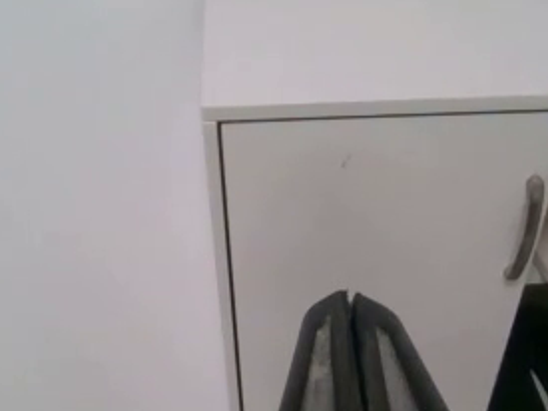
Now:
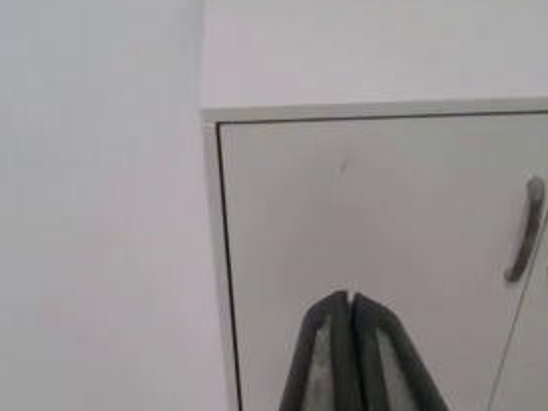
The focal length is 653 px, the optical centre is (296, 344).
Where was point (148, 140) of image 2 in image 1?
[149, 140]
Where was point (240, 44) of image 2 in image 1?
[240, 44]
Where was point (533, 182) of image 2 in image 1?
[532, 180]
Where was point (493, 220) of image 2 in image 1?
[492, 219]
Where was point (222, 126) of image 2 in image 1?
[223, 125]
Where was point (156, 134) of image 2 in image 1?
[157, 134]
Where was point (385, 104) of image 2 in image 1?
[385, 103]
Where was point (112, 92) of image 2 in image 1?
[113, 92]
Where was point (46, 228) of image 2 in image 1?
[48, 227]
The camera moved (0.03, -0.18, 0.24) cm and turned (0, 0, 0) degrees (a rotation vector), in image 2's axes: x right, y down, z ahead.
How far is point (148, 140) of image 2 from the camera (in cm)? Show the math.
Same point in image 1: (149, 140)
Lens distortion: small
Without the rotation = (149, 140) rotated by (0, 0, 0) degrees = (149, 140)
Disparity in x = 149 - 148 = 1 px, too small to triangulate
Estimated depth ≈ 79.0 cm
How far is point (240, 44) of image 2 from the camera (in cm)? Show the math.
Same point in image 1: (240, 44)
Lens distortion: small
Without the rotation = (240, 44) rotated by (0, 0, 0) degrees = (240, 44)
Disparity in x = 240 - 240 = 0 px, too small to triangulate
Estimated depth ≈ 54.7 cm
